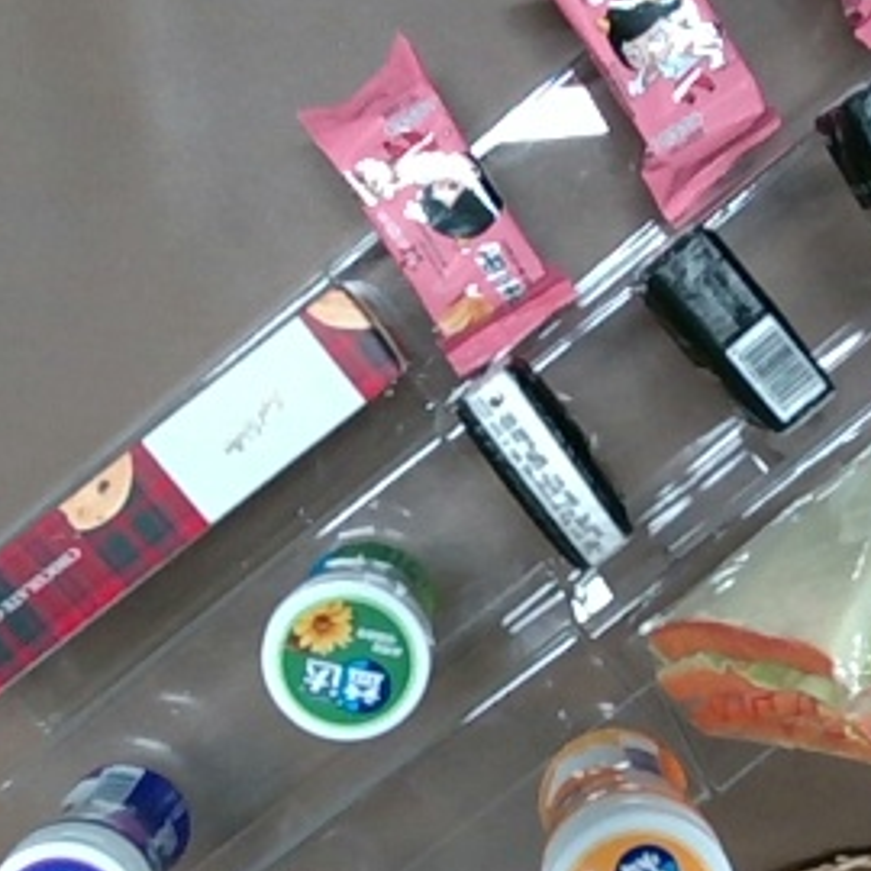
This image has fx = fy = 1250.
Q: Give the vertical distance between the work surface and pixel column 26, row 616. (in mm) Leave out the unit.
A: 109
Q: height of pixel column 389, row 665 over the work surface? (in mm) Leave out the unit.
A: 168
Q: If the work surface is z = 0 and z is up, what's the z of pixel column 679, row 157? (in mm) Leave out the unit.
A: 62
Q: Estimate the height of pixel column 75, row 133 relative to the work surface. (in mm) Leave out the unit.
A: 0
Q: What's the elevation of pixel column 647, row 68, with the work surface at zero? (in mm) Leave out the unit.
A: 65
